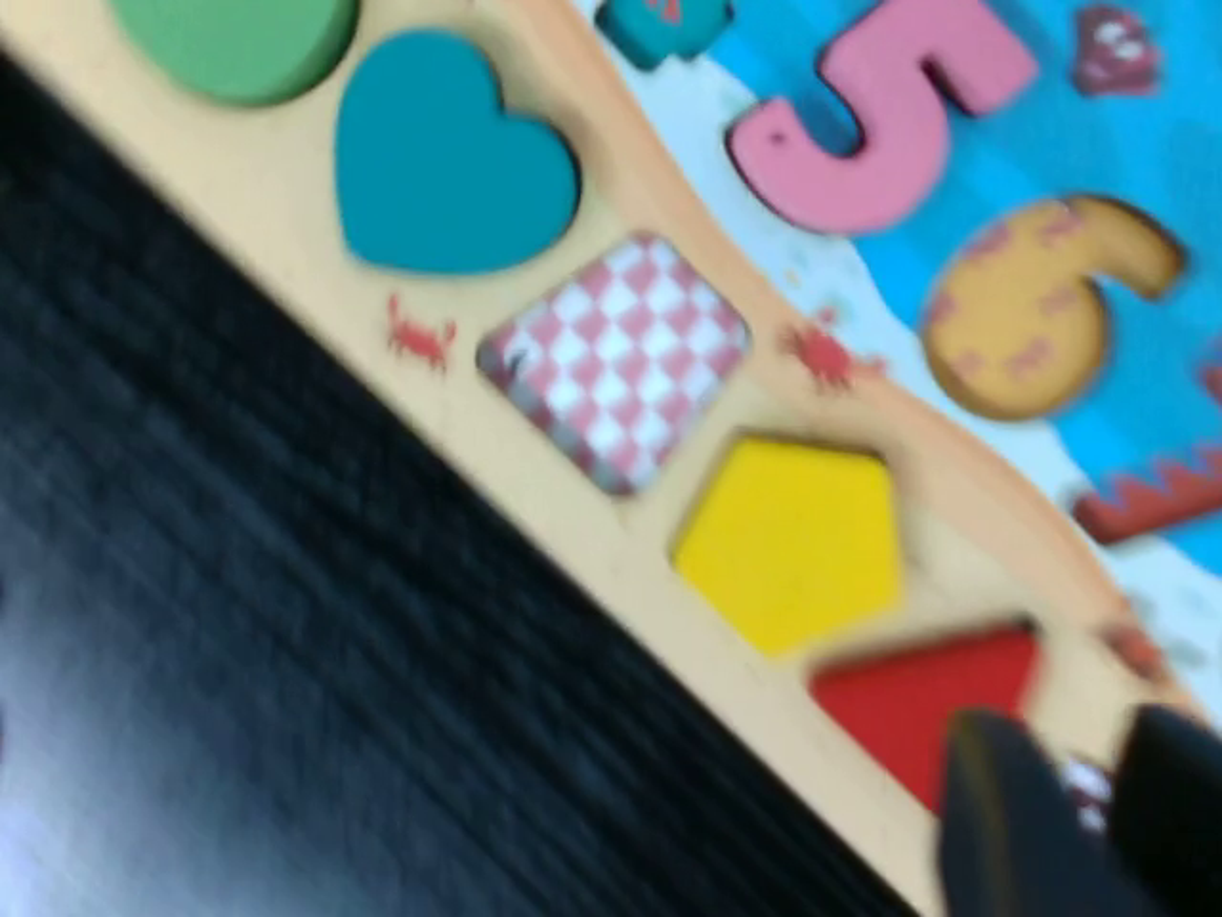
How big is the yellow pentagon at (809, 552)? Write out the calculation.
True size ≈ 3.6 cm
Edges: (681, 530), (903, 568)
Size in pixels = √((903 − 681)² + (568 − 530)²) = 225 px
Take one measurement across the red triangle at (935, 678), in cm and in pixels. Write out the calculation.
True size ≈ 2.7 cm
Edges: (869, 751), (978, 633)
Size in pixels = √((978 − 869)² + (751 − 633)²) = 161 px
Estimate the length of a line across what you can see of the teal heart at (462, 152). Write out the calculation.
True size ≈ 3.6 cm
Edges: (335, 152), (573, 152)
Size in pixels = 573 − 335 = 238 px
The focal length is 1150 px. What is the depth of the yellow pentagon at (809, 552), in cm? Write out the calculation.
Distance = focal length × true size ÷ size in pixels = 1150 × 3.6 ÷ 225 = 18.4 cm
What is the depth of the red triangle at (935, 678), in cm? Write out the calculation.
Distance = focal length × true size ÷ size in pixels = 1150 × 2.7 ÷ 161 = 19.3 cm
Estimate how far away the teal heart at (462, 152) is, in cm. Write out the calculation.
Distance = focal length × true size ÷ size in pixels = 1150 × 3.6 ÷ 238 = 17.4 cm
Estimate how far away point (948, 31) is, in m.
0.172
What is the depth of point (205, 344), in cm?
18.6
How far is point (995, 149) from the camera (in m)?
0.178
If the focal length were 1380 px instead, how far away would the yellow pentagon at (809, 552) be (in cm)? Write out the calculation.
Distance = focal length × true size ÷ size in pixels = 1380 × 3.6 ÷ 225 = 22.1 cm
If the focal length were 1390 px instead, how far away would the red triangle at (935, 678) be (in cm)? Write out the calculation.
Distance = focal length × true size ÷ size in pixels = 1390 × 2.7 ÷ 161 = 23.3 cm
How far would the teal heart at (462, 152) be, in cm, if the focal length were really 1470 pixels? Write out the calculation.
Distance = focal length × true size ÷ size in pixels = 1470 × 3.6 ÷ 238 = 22.2 cm
